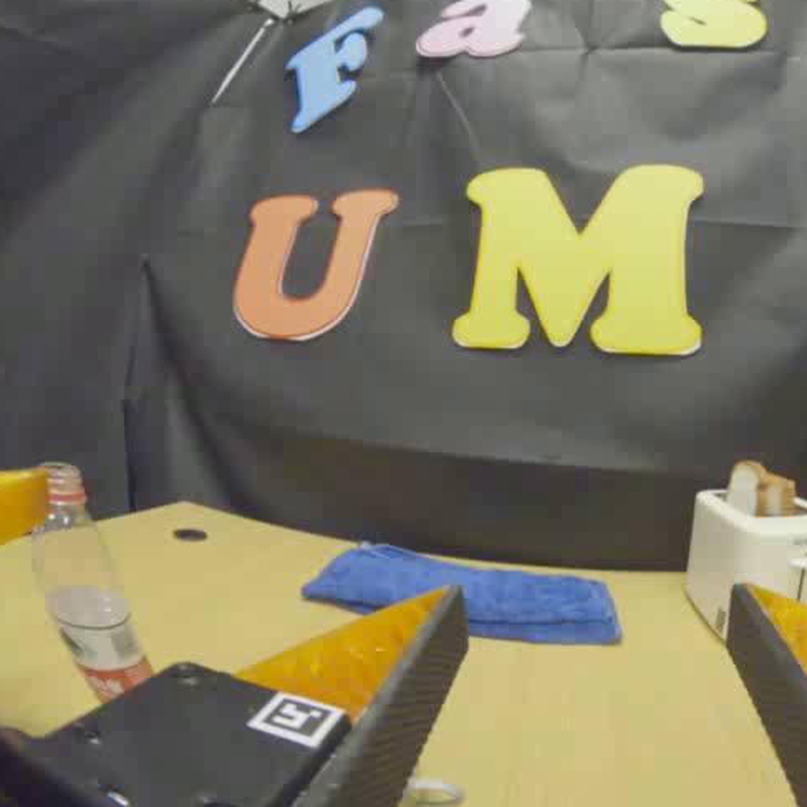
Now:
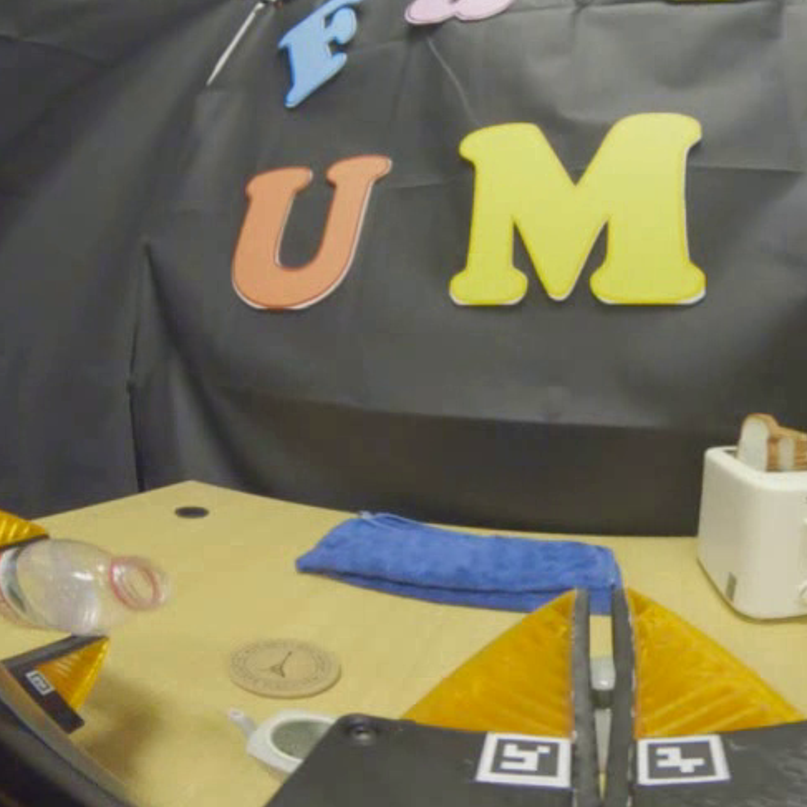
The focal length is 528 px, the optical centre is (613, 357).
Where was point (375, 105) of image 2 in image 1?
[383, 136]
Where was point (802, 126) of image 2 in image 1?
[800, 181]
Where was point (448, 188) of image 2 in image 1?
[453, 228]
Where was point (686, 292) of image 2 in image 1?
[683, 343]
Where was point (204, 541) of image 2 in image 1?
[206, 564]
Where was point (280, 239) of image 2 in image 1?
[284, 268]
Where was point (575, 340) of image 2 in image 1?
[574, 385]
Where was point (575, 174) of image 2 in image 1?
[580, 223]
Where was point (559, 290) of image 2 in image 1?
[560, 337]
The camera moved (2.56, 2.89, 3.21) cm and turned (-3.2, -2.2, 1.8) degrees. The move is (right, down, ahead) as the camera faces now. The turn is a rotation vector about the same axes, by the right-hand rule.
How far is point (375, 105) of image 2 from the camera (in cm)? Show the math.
Match in image 1: (383, 136)
Lens distortion: too large to triangulate
Depth ~ 79.5 cm
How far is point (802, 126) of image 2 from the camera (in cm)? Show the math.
Match in image 1: (800, 181)
Lens distortion: too large to triangulate
Depth ~ 65.2 cm
